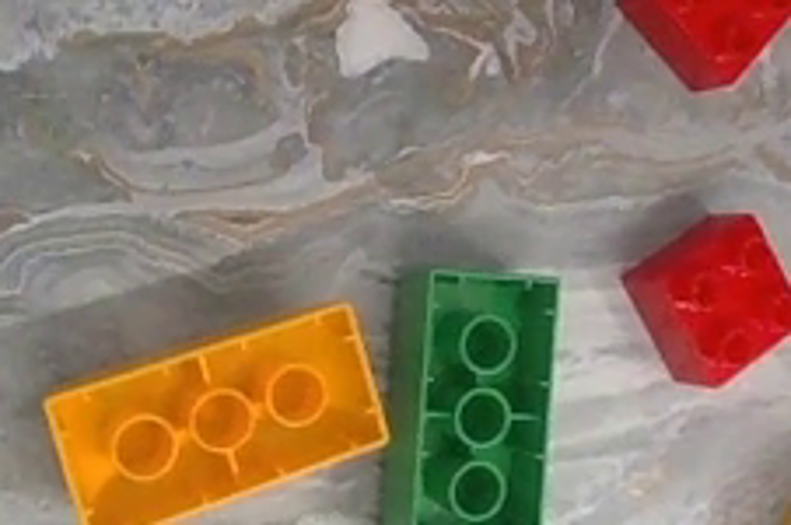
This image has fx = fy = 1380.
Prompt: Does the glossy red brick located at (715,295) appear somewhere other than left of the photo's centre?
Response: Yes.

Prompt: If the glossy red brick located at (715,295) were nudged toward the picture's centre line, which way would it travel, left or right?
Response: Left.

